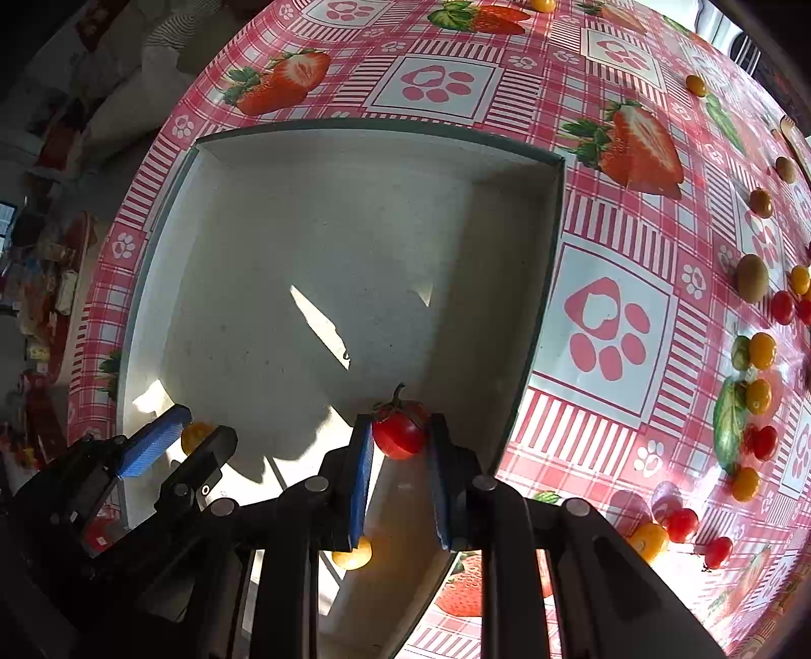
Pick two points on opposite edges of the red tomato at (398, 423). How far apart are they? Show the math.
Physical size: about 2.3 cm
Edge pixels: (381, 403), (420, 449)
Apparent size = sqrt((420 - 381)^2 + (449 - 403)^2) = 60 px
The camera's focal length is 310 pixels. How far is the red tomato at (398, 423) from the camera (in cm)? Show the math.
Distance = focal length * physical size / apparent size = 310 * 2.3 / 60 = 11.9 cm
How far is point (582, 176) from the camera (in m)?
0.124
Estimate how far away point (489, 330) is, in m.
0.128
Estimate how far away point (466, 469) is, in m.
0.088
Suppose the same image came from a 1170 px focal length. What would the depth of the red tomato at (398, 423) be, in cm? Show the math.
Distance = focal length * physical size / apparent size = 1170 * 2.3 / 60 = 44.9 cm
